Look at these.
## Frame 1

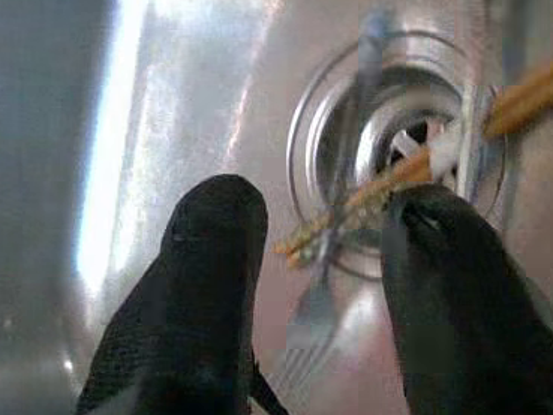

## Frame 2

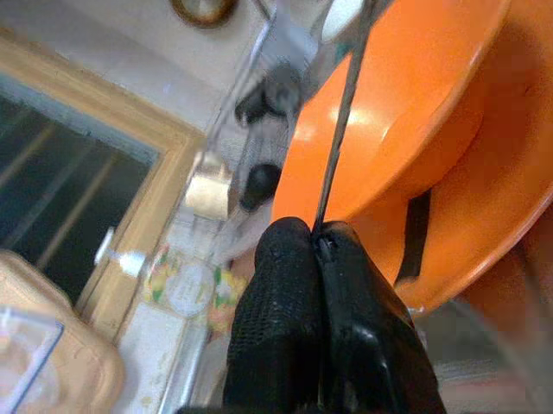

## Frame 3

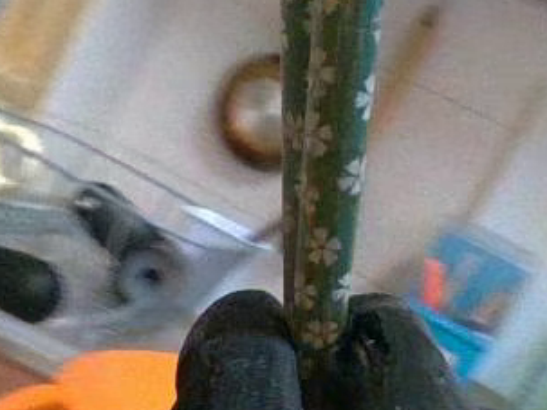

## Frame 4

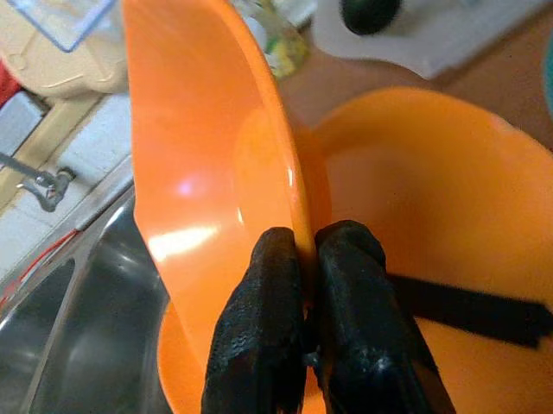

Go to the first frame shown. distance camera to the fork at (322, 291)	11 inches
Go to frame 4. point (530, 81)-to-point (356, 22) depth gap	4 inches
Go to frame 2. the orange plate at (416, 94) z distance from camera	10 inches
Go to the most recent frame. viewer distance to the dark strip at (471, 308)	5 inches
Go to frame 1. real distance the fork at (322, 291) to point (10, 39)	8 inches
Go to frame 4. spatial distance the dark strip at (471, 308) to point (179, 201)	7 inches
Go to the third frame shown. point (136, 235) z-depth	27 inches
